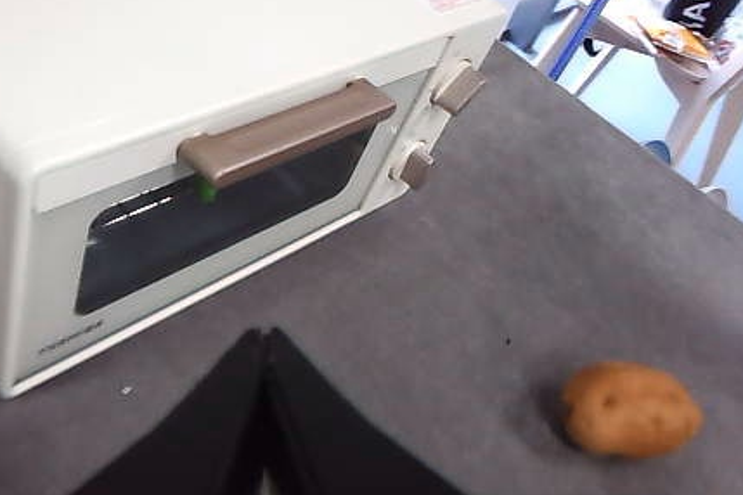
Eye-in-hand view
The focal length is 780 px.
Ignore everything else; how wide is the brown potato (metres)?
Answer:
0.061
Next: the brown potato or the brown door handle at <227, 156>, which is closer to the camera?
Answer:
brown door handle
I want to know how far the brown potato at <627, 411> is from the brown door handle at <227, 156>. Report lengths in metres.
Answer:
0.333
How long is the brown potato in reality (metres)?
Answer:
0.089
